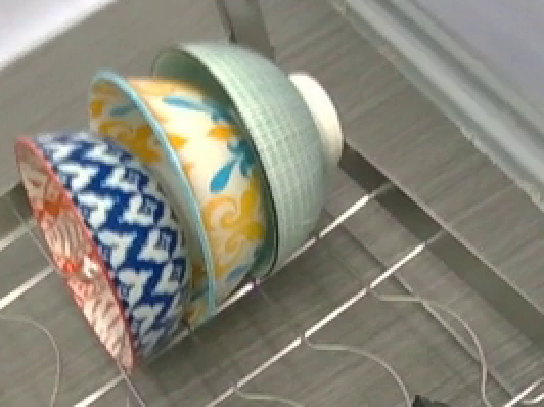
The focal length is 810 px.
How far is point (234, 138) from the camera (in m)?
0.33
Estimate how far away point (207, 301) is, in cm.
35.1
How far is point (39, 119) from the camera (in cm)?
56.6
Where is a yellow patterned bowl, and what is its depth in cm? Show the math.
Position in the image: (183, 133)
Endpoints: (144, 79), (242, 281)
Size in the image = √((242 − 144)² + (281 − 79)²) = 225 px
True size ≈ 9.4 cm
Distance = focal length × true size ÷ size in the image = 810 × 9.4 ÷ 225 = 33.8 cm
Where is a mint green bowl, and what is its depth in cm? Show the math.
Position in the image: (228, 72)
Endpoints: (212, 42), (306, 238)
Size in the image = √((306 − 212)² + (238 − 42)²) = 217 px
True size ≈ 9.2 cm
Distance = focal length × true size ÷ size in the image = 810 × 9.2 ÷ 217 = 34.3 cm
